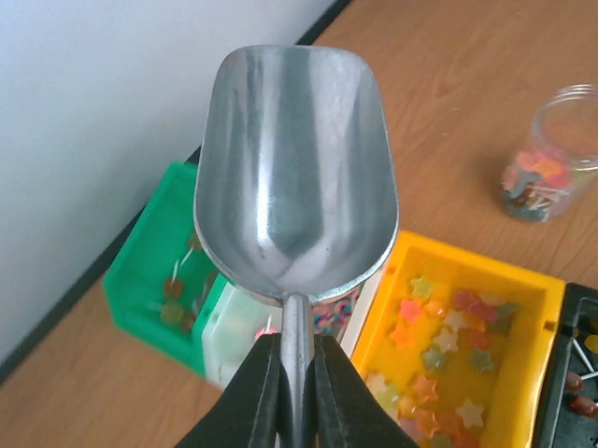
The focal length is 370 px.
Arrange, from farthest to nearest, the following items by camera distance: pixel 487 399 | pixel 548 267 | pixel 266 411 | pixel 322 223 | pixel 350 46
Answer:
pixel 350 46
pixel 548 267
pixel 487 399
pixel 322 223
pixel 266 411

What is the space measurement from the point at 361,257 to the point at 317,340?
0.03m

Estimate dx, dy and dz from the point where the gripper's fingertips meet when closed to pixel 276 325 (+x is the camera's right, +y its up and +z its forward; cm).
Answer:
(-2.0, -6.5, 27.0)

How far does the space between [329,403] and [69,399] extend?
0.45 metres

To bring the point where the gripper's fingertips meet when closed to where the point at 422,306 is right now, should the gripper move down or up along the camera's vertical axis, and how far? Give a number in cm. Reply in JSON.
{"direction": "down", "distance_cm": 4.1}

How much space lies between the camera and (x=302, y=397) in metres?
0.07

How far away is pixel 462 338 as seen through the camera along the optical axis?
0.32 metres

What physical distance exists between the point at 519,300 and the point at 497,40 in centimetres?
32.4

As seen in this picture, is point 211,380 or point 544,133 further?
point 211,380

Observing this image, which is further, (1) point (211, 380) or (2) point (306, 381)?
(1) point (211, 380)

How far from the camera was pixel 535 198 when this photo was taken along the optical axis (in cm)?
32.0

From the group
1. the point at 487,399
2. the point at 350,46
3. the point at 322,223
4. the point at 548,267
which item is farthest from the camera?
the point at 350,46

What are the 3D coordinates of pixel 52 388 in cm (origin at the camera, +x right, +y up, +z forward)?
(-27.1, -18.2, 40.3)

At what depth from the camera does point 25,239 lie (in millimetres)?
385

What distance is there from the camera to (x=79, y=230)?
0.43m

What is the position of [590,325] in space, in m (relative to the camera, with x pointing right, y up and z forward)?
(0.240, -0.081, 0.295)

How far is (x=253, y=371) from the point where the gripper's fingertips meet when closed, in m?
0.03

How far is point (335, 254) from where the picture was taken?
109 millimetres

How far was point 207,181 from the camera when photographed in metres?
0.11

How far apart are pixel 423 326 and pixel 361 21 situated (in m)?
0.41

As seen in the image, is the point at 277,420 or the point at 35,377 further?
the point at 35,377

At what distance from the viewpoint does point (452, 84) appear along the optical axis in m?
0.43

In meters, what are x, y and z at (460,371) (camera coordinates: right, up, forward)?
(0.142, -0.125, 0.312)

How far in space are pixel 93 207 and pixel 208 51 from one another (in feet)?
0.75

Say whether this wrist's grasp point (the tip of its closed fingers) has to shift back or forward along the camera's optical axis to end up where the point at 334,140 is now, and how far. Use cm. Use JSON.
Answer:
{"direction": "forward", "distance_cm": 3.4}

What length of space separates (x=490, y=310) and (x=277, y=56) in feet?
0.95

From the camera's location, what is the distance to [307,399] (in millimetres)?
72
